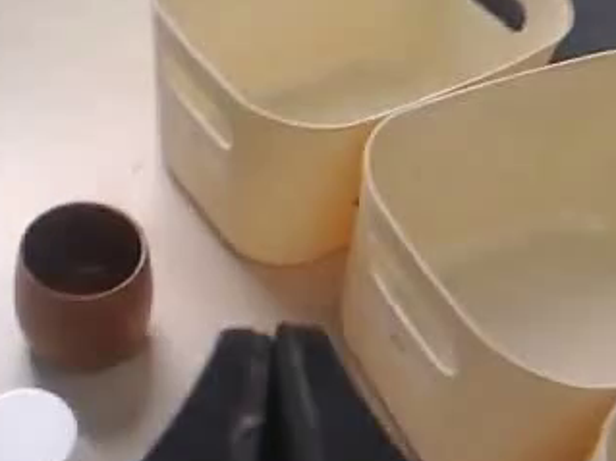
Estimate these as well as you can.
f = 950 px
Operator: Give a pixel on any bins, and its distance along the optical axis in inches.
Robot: [591, 259], 25.5in
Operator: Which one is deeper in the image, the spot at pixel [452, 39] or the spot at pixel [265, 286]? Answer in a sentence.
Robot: Between the spot at pixel [452, 39] and the spot at pixel [265, 286], the one that lies farther from the camera is the spot at pixel [452, 39].
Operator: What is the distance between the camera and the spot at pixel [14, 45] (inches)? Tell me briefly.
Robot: The spot at pixel [14, 45] is at a depth of 27.7in.
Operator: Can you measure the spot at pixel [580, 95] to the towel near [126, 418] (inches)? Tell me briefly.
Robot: I don't see any towel in this image.
